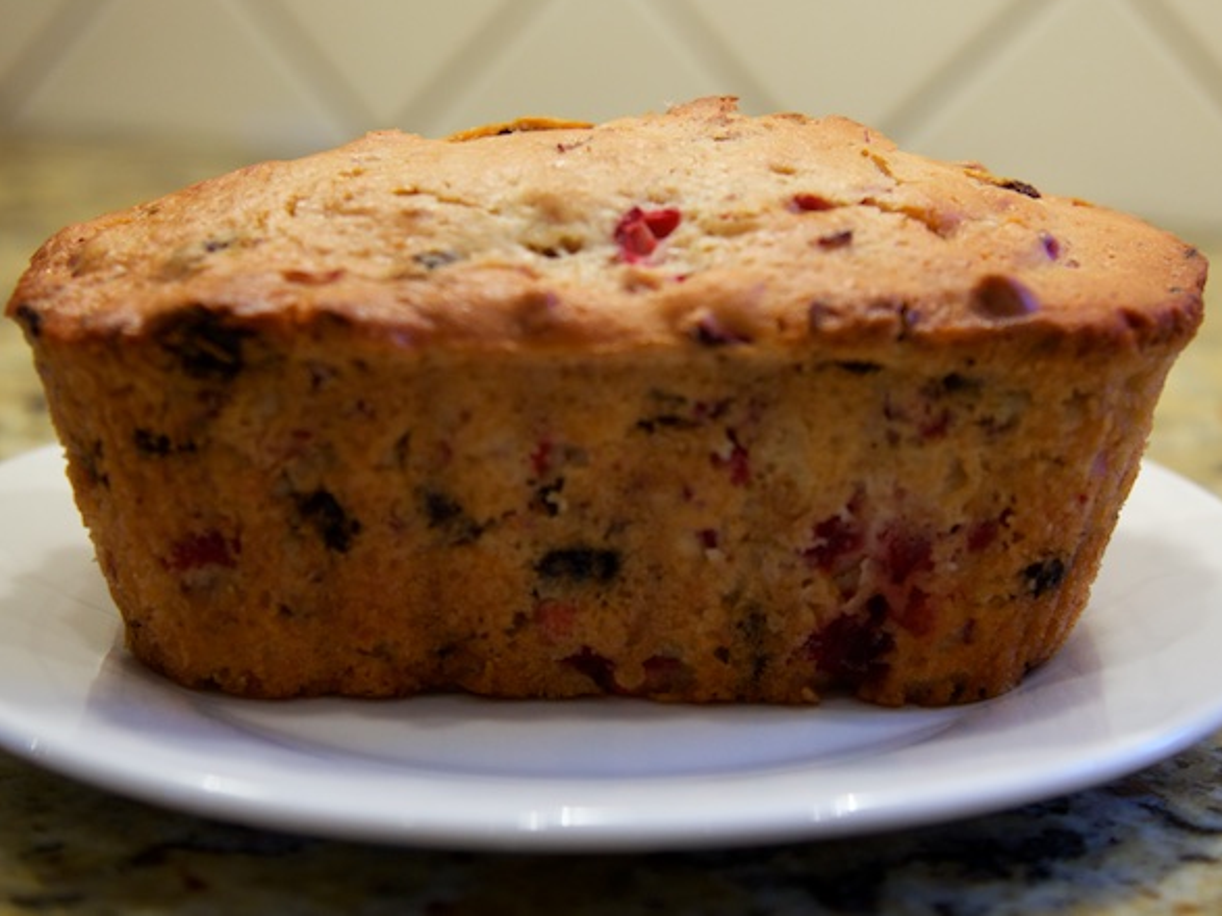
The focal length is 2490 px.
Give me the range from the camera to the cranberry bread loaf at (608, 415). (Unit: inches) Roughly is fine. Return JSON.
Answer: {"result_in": 14}
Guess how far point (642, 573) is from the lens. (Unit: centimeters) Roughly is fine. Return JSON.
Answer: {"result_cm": 36}
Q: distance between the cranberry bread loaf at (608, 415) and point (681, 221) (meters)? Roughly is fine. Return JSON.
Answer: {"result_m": 0.03}
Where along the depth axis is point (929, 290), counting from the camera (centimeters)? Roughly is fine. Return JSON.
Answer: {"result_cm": 35}
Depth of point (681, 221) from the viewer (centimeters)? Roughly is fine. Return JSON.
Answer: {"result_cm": 36}
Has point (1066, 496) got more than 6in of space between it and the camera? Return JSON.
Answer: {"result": true}
